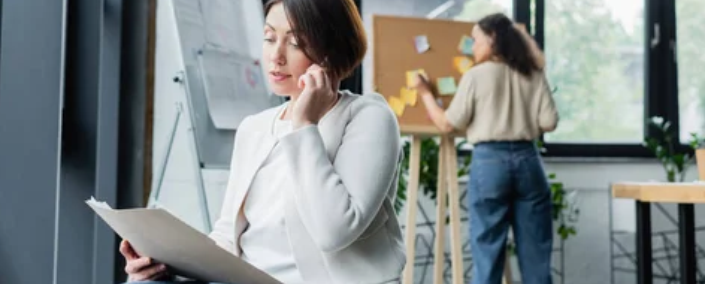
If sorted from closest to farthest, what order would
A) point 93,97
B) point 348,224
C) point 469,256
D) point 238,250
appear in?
1. point 348,224
2. point 238,250
3. point 93,97
4. point 469,256

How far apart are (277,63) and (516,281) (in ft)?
10.8

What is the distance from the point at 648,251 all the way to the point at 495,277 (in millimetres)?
681

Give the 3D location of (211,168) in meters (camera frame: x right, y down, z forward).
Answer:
(-0.42, 0.08, 2.50)

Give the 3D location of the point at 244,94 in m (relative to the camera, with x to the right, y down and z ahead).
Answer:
(-0.35, -0.15, 2.70)

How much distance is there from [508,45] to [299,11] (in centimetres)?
210

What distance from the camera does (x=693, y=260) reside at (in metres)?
2.55

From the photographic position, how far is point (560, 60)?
15.3 feet

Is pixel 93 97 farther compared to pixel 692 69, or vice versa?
pixel 692 69

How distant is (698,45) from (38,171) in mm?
3909

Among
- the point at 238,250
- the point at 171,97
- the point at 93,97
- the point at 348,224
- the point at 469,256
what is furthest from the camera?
the point at 469,256

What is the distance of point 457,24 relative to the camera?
11.9ft

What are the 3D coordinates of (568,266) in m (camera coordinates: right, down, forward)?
(1.13, 0.65, 4.44)

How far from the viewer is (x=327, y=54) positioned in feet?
4.38

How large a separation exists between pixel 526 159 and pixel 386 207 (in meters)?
2.04

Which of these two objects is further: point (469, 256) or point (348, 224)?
point (469, 256)

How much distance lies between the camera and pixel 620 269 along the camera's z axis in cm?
447

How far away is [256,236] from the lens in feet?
4.36

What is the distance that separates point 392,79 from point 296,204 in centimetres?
234

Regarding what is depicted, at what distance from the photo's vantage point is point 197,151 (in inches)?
96.0

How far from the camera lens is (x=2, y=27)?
1930 mm

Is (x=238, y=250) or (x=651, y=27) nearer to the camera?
(x=238, y=250)

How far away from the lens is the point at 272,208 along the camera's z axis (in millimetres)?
1320
